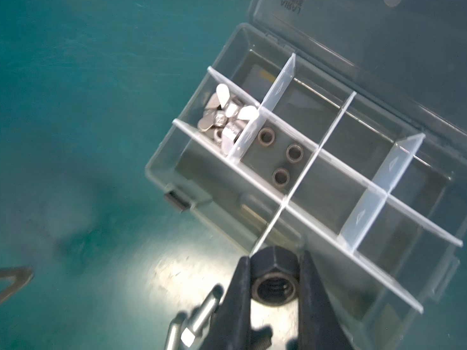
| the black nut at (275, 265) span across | 1.8 cm. |
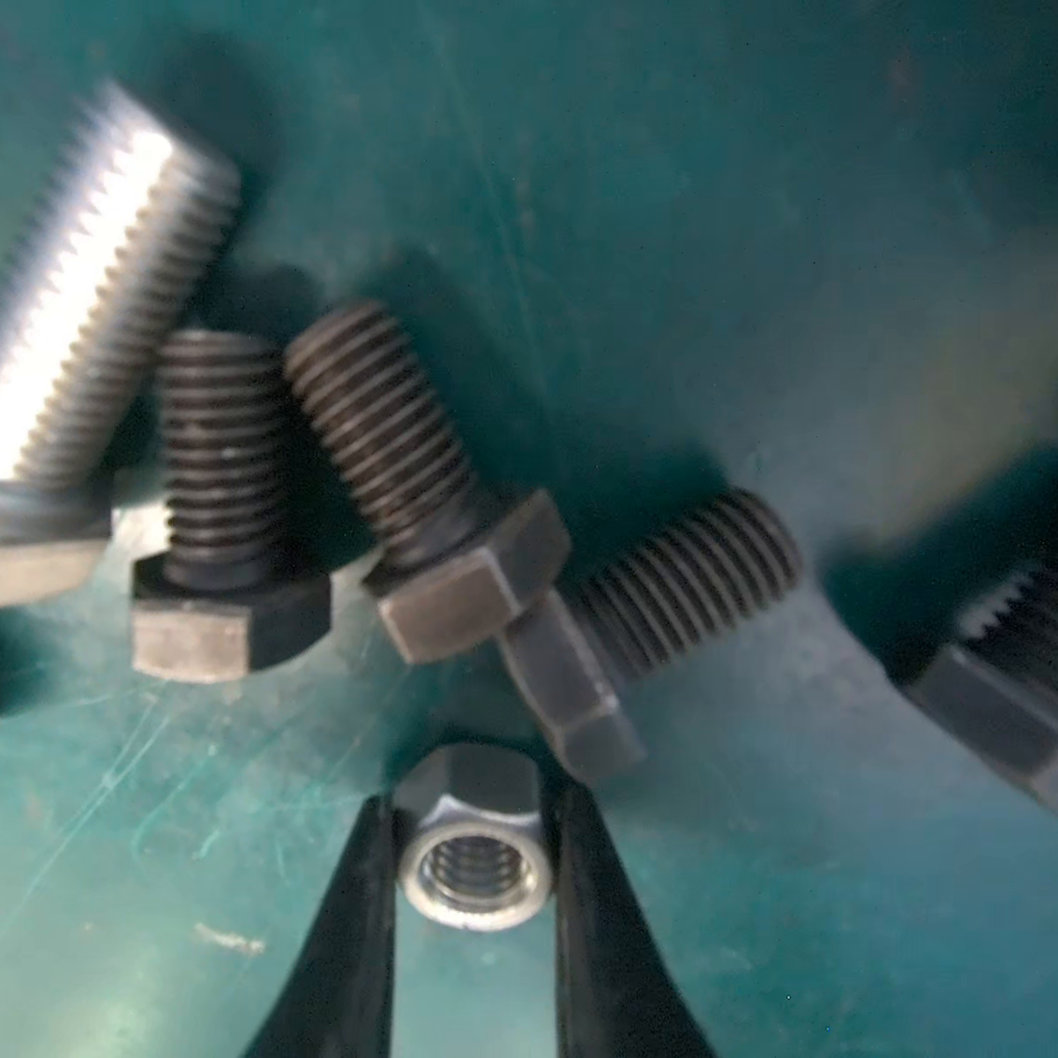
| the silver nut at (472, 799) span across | 2.0 cm. |
